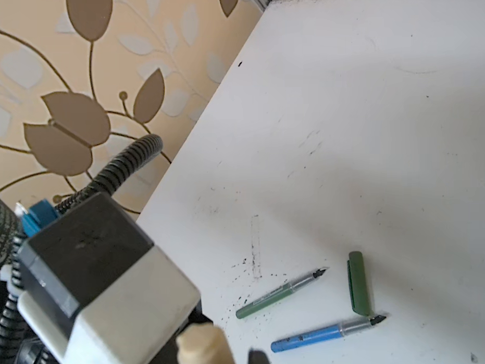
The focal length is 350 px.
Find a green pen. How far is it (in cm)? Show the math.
Location: (292, 286)
Edge pixels: (236, 316), (327, 267)
Apparent size = sqrt((327 - 236)^2 + (316 - 267)^2) = 103 px
Real size: about 12.2 cm
Distance = focal length * real size / apparent size = 350 * 12.2 / 103 = 41.5 cm
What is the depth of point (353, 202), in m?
0.392
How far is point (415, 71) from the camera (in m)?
0.416
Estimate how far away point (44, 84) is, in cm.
62.9
